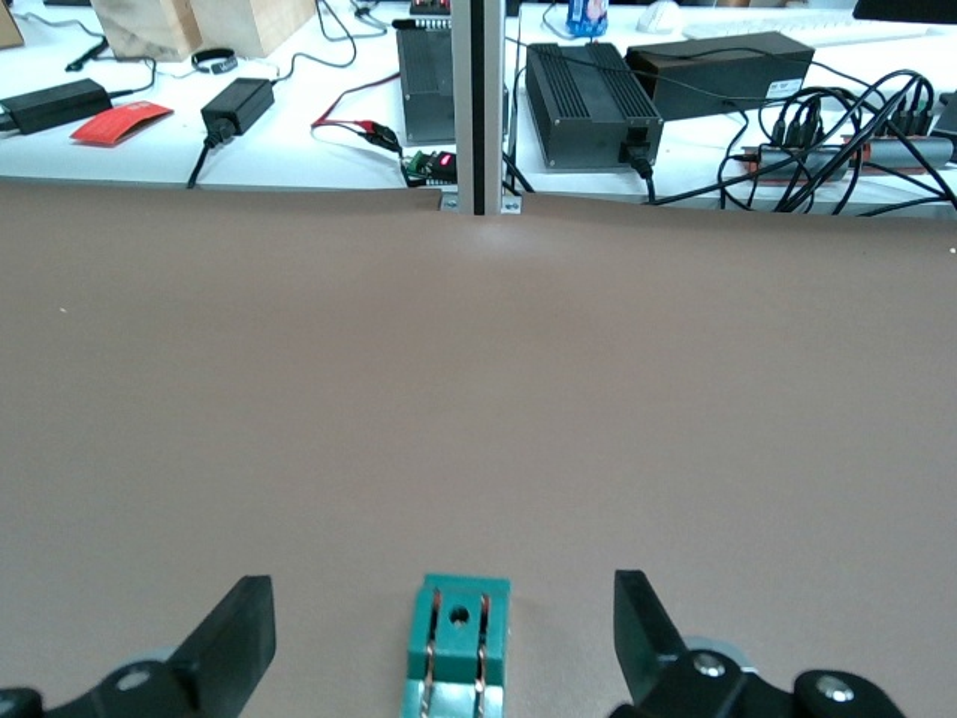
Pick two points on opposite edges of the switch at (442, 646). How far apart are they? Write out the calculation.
True size: about 4.0 cm
Edges: (408, 644), (505, 651)
Size in pixels = sqrt((505 - 408)^2 + (651 - 644)^2) = 97 px
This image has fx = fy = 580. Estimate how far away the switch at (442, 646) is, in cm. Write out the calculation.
Distance from the camera = focal length * true size / size in pixels = 580 * 4.0 / 97 = 23.9 cm
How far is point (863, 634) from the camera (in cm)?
28.4
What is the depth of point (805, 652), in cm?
27.8
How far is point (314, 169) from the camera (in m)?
0.617
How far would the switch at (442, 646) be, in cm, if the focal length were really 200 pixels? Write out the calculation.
Distance from the camera = focal length * true size / size in pixels = 200 * 4.0 / 97 = 8.2 cm
